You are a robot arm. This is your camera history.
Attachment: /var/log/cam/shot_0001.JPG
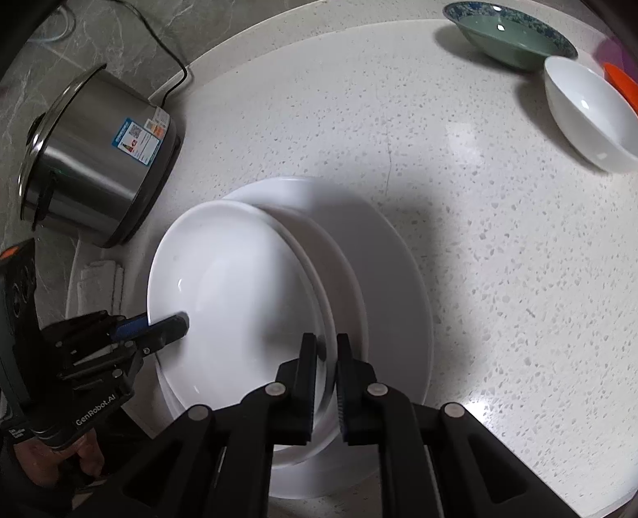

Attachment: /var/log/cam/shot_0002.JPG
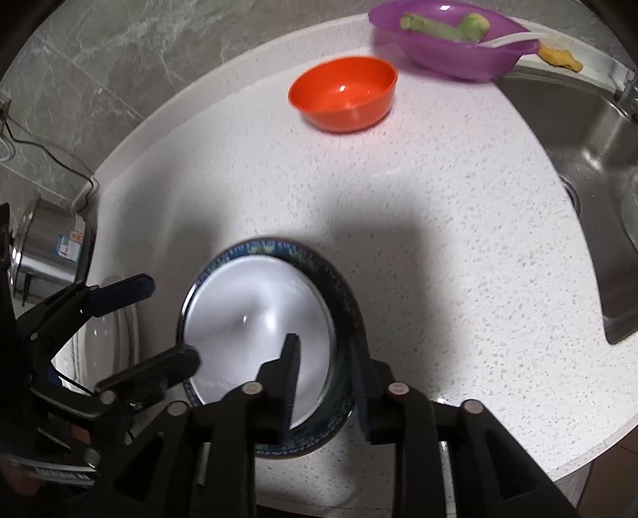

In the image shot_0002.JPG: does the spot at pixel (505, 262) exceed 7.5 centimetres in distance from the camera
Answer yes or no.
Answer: yes
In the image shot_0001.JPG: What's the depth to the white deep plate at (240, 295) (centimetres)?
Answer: 15.9
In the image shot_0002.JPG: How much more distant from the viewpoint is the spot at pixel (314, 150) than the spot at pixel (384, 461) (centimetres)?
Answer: 10.9
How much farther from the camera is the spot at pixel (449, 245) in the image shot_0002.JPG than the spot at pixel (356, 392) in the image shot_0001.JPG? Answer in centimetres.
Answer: 10.3
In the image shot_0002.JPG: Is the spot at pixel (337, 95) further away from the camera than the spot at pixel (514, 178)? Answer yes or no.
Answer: yes
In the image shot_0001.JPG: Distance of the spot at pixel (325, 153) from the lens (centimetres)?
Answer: 19.3
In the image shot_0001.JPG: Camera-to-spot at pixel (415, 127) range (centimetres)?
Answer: 16.8
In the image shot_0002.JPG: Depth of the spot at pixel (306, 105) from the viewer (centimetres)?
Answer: 24.0
